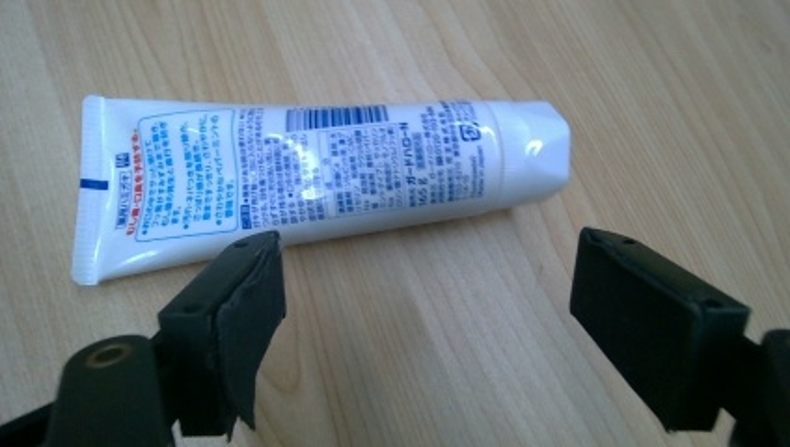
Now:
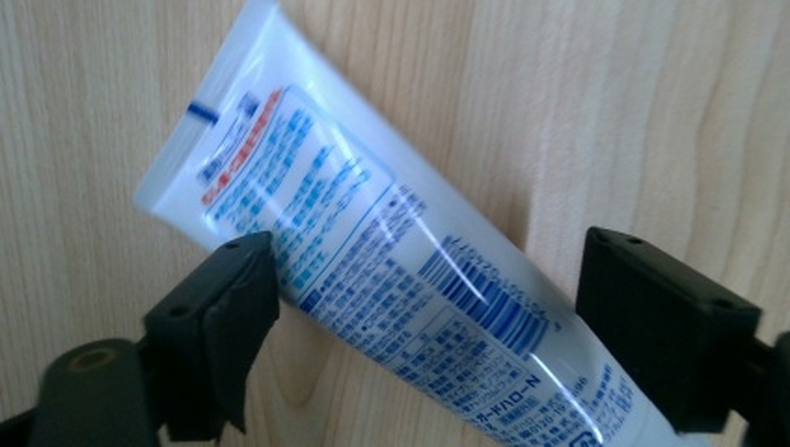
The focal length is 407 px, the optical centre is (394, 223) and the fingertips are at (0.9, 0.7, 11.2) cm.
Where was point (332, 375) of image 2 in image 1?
[309, 340]
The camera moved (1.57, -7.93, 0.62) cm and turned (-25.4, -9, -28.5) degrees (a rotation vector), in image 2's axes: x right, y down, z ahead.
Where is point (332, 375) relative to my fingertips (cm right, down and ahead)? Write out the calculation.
Match in image 1: (309, 340)
Lens distortion: small
Corrected for the turn = (309, 340) rotated by (25.4, 9, 28.5) degrees = (373, 125)
Disparity in y = 125 − 375 = -250 px
Pixels from centre = 125 − 223 = -98 px
Depth = (focal length × move down − pixels from centre × move ahead) / disparity = (407 × (-7.93) − (-98) × 0.62) / (-250) = (-3227.51 − (-60.76)) / (-250) = -3166.75 / (-250) = 12.7 cm
Right of the camera = (x − centre x) × depth / focal length = (332 − 394) × 12.7 / 407 = -1.9 cm
Down from the camera = (y − centre y) × depth / focal length = (375 − 223) × 12.7 / 407 = 4.7 cm
From the fingertips = (right, down, depth) − fingertips = (-1.9, 4.7, 12.7) − (0.9, 0.7, 11.2) = (-2.8, 4.0, 1.5) cm
Is that point where the fingertips would close? no
